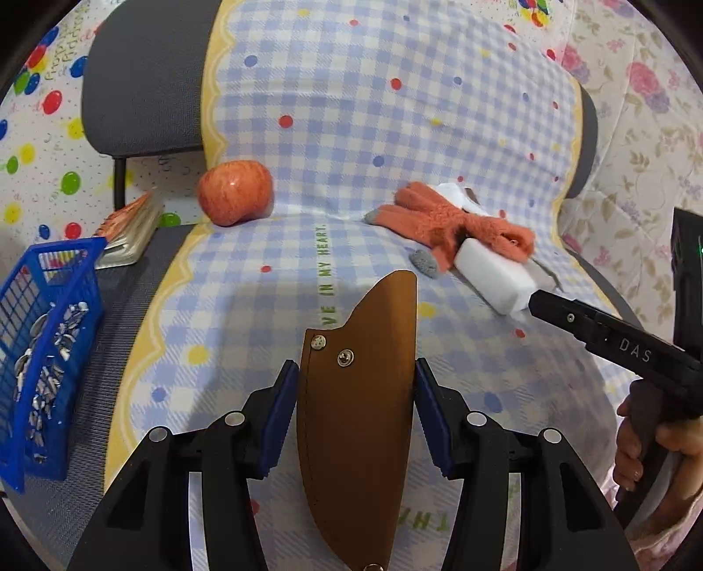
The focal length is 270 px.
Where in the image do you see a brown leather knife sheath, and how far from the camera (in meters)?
(358,409), 0.101 meters

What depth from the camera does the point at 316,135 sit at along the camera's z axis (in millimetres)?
255

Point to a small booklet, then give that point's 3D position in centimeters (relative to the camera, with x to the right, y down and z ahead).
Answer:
(130, 229), at (-21.3, -6.7, 18.7)

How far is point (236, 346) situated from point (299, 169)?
218mm

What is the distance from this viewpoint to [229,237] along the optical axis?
244 millimetres

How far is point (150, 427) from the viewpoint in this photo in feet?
0.35

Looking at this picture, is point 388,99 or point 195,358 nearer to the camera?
point 195,358

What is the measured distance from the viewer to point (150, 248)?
21.5cm

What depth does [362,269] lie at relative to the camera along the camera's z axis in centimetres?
22.0

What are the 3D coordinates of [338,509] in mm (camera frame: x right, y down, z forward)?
(-6, 88, 88)

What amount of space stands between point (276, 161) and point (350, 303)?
7.76 inches

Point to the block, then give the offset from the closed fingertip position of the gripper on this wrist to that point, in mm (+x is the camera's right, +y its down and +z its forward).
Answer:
[494,277], offset (113, -52, 65)

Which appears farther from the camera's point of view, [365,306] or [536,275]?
[536,275]

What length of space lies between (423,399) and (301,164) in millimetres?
278

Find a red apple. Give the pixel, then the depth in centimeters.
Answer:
(235, 191), 22.9 centimeters

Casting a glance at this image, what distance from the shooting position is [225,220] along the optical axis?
24.6 cm

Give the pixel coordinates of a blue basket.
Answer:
(40,343)

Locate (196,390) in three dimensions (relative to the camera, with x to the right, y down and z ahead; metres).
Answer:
(-0.090, 0.052, 0.131)

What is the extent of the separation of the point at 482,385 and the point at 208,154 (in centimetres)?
34.5

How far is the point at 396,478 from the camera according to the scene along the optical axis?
0.09m

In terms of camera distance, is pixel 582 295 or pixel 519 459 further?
pixel 582 295

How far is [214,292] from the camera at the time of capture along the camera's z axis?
188mm
